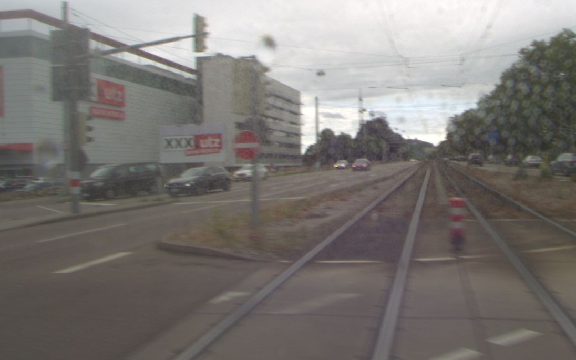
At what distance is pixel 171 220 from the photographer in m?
14.5

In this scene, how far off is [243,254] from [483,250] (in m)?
3.73

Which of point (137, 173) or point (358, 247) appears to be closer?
point (358, 247)

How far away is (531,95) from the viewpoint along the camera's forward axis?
70781 millimetres

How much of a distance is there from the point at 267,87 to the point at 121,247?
4.17 metres

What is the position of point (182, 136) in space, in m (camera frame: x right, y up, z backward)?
(-11.85, 4.80, -61.12)

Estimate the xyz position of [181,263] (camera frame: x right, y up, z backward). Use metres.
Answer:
(-1.53, -1.17, -7.90)

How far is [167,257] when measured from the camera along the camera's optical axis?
27.9 feet

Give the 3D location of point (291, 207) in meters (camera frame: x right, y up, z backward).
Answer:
(0.13, -0.74, -14.60)

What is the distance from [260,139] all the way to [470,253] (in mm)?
4883

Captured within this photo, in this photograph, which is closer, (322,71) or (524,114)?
(322,71)

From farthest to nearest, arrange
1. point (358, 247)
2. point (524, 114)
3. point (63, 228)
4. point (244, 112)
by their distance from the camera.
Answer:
point (524, 114)
point (63, 228)
point (244, 112)
point (358, 247)

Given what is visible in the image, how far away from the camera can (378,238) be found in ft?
30.4

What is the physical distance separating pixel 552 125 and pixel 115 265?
78010 millimetres

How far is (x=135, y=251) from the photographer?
30.4ft

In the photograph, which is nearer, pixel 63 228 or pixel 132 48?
pixel 63 228

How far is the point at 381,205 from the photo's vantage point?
56.8 ft

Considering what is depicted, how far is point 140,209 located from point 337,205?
725 cm

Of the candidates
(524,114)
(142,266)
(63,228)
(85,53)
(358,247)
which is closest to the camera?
(142,266)

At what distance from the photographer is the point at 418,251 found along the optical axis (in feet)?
26.3

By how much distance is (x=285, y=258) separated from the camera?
7895mm

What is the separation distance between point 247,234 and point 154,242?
1921 mm

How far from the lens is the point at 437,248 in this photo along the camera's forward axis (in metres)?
8.13
